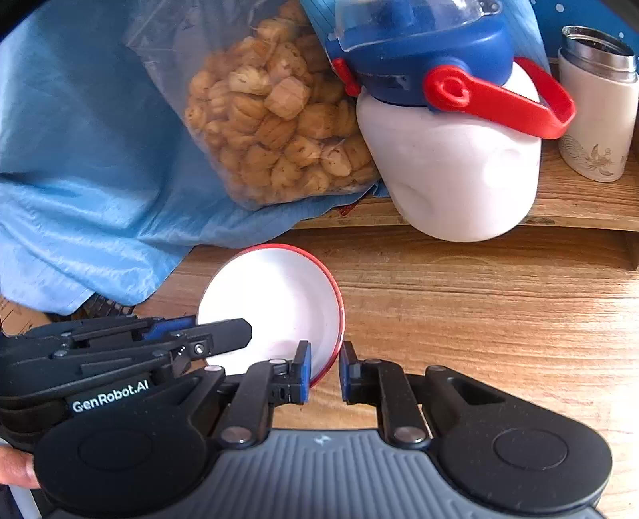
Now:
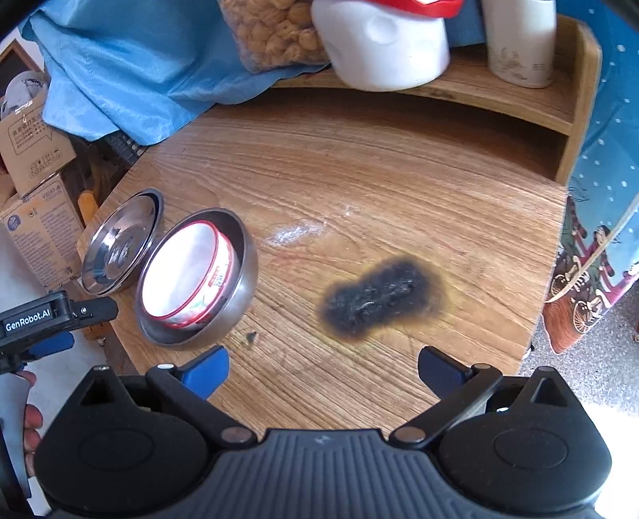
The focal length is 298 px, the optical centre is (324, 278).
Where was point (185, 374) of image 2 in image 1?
on the gripper
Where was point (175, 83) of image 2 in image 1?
[142, 223]
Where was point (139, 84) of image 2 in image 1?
[101, 233]
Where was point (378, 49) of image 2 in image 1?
[493, 194]
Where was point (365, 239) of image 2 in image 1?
hidden
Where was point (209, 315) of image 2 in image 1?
out of view
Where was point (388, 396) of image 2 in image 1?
out of view
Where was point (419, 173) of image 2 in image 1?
[522, 320]
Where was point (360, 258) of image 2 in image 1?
hidden
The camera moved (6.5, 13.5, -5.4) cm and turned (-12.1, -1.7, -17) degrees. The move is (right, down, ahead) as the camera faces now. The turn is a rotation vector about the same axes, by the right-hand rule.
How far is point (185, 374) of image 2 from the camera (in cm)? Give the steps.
In image 1: it moves with the camera, so can't triangulate
Depth ≈ 9.0 cm
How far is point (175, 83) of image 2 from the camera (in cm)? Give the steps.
In image 1: (142, 223)
Lens distortion: too large to triangulate
Depth ≈ 44.8 cm
